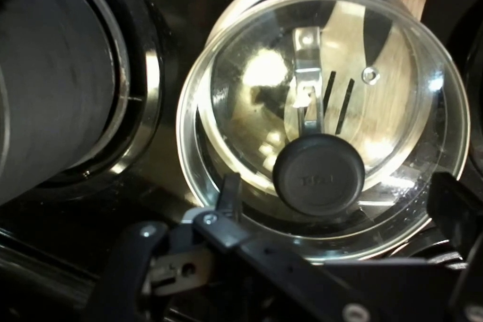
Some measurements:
- What's the actual width across the dark knob at column 319, row 166? Use m.
= 0.052
